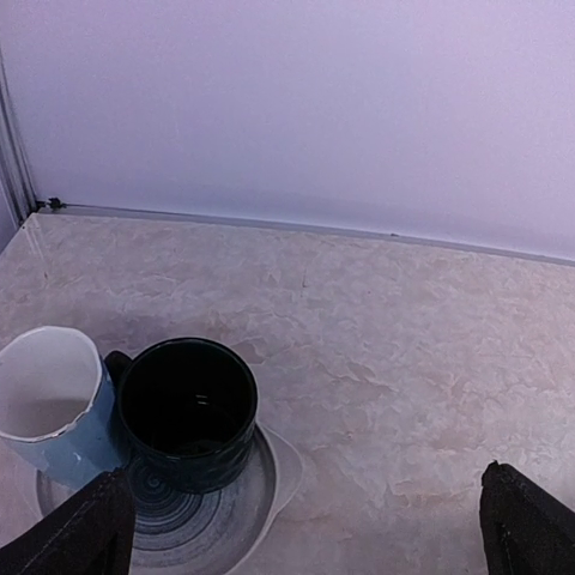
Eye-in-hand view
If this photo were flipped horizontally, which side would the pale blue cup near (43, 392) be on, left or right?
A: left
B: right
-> B
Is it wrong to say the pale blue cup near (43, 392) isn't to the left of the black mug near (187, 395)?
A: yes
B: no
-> A
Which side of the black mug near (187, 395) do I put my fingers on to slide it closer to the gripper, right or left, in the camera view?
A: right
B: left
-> B
